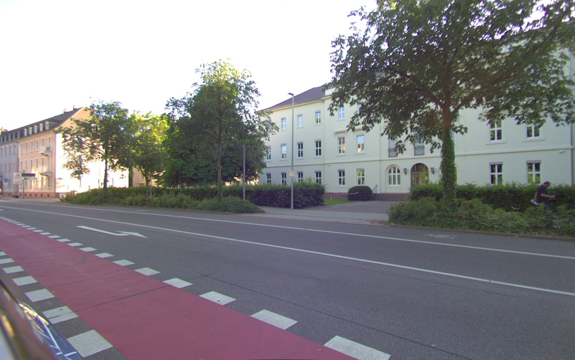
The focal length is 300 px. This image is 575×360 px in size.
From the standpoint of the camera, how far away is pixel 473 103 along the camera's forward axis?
39.0 feet

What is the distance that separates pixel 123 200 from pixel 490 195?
1221 inches

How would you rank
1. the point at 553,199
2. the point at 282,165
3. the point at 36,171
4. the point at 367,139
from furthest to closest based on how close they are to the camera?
the point at 36,171
the point at 282,165
the point at 367,139
the point at 553,199

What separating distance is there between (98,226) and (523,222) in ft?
50.0

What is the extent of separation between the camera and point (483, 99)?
407 inches

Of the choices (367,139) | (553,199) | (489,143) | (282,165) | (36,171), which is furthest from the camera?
(36,171)

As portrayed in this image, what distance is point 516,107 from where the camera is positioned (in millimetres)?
11655

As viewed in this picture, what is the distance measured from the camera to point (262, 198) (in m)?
24.4

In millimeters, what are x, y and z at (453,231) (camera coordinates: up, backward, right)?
(-1819, -10604, 6052)

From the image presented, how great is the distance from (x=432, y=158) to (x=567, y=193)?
1781 centimetres

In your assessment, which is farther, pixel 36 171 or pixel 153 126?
pixel 36 171

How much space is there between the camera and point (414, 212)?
12.4 metres

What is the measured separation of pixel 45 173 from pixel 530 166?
69.0m

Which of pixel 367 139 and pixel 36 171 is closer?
pixel 367 139

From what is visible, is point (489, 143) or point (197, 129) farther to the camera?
point (489, 143)

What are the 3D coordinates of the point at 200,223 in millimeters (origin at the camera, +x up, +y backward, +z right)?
(-1847, -12734, -3518)

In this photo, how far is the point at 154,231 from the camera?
10.2m

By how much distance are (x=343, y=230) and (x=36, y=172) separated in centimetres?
6540

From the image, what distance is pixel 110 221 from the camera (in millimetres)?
13705

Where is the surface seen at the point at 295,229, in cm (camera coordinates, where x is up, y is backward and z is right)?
(-178, -1075, 44)

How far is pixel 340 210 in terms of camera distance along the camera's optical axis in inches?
860

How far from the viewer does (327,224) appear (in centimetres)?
1278

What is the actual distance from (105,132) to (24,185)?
43.8 m
